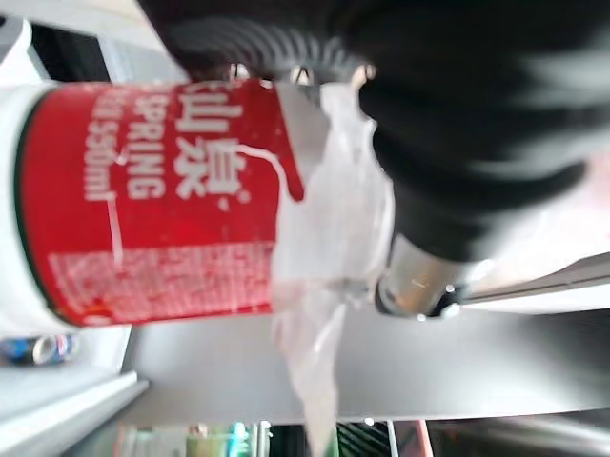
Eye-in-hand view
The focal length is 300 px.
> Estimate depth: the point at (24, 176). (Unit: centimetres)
About 6.8 centimetres
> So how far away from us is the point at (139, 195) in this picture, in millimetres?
About 75 millimetres
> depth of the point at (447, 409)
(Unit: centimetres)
About 76.5 centimetres
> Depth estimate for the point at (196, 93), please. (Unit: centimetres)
About 7.8 centimetres
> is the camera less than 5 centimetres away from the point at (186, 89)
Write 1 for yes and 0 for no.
0
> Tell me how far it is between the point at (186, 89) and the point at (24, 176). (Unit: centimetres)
About 4.3 centimetres
